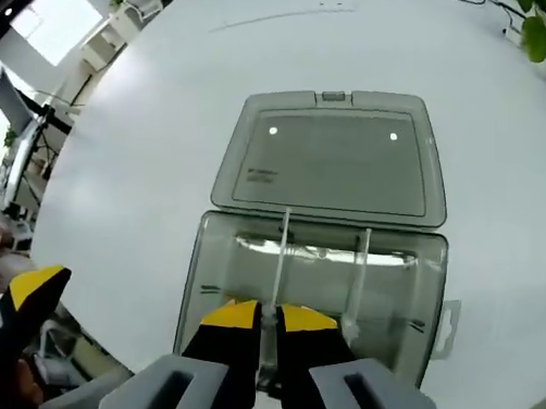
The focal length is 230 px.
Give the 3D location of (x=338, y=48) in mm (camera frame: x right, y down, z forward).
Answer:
(85, -198, 235)

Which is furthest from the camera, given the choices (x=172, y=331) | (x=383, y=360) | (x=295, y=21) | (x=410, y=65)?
(x=295, y=21)

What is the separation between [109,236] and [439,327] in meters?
0.342

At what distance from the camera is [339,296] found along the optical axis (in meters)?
0.151

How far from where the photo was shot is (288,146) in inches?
6.90

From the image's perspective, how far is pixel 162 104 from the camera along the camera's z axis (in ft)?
0.975

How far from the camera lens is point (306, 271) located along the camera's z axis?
0.164 m

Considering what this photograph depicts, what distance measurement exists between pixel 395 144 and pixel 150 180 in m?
0.257

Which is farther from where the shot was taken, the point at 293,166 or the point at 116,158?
the point at 116,158

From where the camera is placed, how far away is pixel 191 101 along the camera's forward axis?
0.275 m

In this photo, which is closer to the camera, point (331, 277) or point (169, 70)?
point (331, 277)

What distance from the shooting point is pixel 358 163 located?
6.08 inches

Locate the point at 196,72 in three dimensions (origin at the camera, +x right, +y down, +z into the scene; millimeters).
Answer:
(-119, -206, 302)

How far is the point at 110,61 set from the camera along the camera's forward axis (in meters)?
2.839

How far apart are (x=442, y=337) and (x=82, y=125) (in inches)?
28.92

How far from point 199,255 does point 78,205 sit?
12.79 inches

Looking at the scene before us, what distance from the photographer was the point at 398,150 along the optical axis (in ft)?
0.486

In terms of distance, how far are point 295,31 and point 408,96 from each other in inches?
8.78

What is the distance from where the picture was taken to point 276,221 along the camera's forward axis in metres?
0.151

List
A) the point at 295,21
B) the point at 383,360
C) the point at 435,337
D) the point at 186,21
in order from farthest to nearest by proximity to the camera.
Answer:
the point at 186,21, the point at 295,21, the point at 383,360, the point at 435,337

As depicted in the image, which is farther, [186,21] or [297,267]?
[186,21]

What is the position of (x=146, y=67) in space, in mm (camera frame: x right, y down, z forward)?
(-280, -302, 386)

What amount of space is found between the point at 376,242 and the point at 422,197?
43 millimetres
